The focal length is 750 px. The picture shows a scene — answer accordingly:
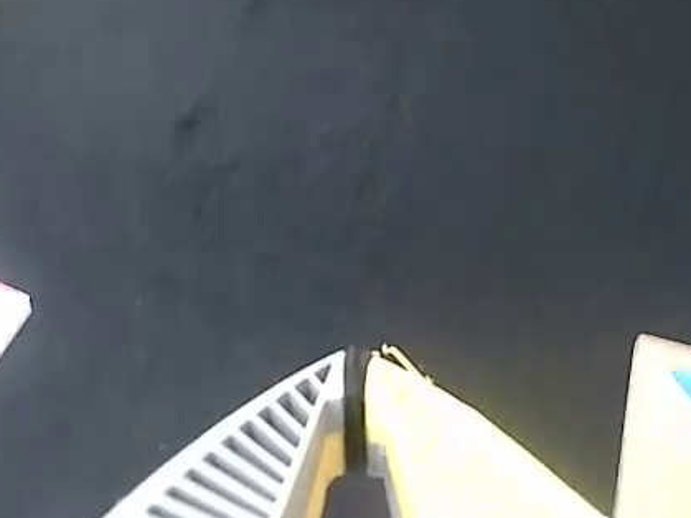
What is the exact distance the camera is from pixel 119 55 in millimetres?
439

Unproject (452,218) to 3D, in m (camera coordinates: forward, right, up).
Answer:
(0.380, 0.055, 0.021)

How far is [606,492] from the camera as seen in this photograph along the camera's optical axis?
31.5cm

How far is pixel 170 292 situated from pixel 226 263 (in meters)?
0.030

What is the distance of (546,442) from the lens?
326 mm

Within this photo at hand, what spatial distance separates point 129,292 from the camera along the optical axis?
0.370 m

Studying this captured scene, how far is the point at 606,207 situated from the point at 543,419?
0.119m

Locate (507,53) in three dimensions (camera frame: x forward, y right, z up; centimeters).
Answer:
(42.8, 9.4, 11.9)

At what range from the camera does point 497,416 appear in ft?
1.090

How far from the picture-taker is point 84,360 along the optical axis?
0.355 m

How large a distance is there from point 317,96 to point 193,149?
74mm

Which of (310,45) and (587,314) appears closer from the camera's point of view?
(587,314)

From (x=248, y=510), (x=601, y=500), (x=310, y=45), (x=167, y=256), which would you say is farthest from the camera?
(x=310, y=45)

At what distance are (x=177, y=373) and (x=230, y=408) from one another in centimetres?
3.0

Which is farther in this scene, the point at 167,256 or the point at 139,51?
the point at 139,51

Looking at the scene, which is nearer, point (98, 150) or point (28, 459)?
point (28, 459)

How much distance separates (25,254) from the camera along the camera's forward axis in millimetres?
382

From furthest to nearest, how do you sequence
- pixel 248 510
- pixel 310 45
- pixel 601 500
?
pixel 310 45 → pixel 601 500 → pixel 248 510

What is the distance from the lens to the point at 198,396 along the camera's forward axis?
344 millimetres

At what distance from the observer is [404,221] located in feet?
1.246

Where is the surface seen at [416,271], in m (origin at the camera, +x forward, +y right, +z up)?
(0.367, 0.035, -0.006)

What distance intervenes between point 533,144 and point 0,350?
0.282 meters

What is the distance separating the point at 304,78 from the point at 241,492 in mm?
359
